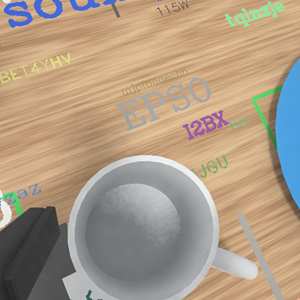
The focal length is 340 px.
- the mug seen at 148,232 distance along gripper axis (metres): 0.11
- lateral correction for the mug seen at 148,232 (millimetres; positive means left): 26
